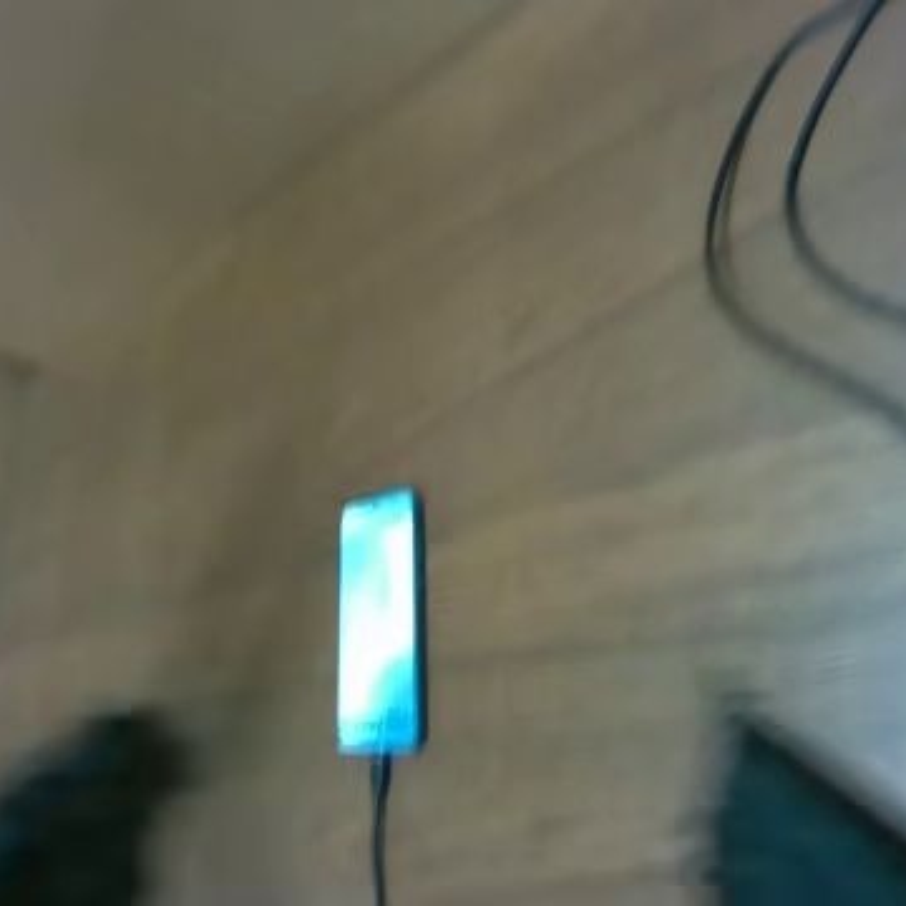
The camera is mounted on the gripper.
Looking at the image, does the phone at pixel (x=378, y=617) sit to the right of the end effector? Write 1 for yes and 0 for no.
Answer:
0
